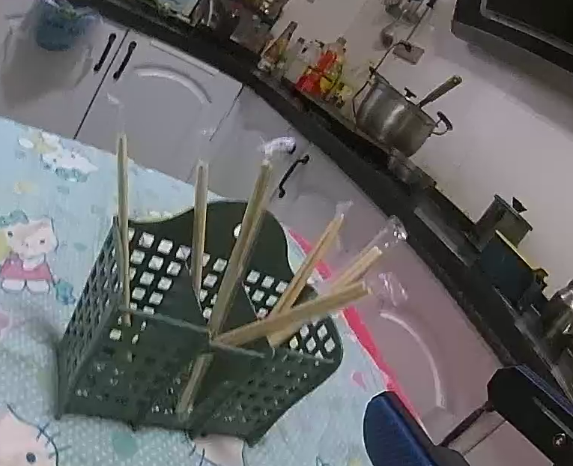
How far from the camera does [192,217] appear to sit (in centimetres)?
30.2

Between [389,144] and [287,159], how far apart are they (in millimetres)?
328

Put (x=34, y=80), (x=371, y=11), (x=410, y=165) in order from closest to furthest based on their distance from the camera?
(x=410, y=165) < (x=34, y=80) < (x=371, y=11)

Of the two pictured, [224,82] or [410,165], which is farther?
[224,82]

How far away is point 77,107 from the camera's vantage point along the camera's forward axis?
125.4 centimetres

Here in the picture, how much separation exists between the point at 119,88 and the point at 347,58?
1.084 metres

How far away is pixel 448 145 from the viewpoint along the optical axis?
1.492 metres

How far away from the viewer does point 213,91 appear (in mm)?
1407

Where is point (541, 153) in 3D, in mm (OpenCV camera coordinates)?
(778, -245, 1219)

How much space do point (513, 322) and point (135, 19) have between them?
1.194m

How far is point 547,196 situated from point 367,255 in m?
1.079

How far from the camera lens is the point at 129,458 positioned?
0.270 meters

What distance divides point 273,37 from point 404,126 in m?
0.854

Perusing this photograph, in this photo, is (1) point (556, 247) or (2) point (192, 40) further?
(2) point (192, 40)

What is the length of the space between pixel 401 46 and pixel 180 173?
1.042m

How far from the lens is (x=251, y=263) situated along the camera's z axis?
0.343 m

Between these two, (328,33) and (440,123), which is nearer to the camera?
(440,123)

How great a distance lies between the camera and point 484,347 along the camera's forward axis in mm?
651

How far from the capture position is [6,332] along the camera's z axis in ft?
0.928

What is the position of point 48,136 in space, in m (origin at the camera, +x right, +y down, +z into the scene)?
(-0.328, -0.144, 0.581)

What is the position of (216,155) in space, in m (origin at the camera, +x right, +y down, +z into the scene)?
(-0.220, -0.250, 1.461)

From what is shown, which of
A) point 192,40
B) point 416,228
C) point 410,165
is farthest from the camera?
point 192,40

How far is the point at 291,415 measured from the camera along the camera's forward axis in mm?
421
